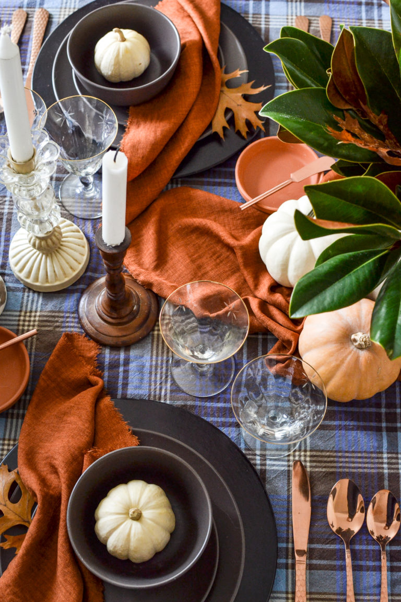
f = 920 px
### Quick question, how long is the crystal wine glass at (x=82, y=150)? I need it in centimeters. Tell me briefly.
14.9 cm end to end.

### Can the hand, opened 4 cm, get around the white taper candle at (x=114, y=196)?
yes

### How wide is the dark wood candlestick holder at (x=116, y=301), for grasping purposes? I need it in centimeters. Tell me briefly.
Just about 9.4 cm.

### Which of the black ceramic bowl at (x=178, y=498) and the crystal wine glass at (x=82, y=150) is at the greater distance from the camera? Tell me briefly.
the crystal wine glass

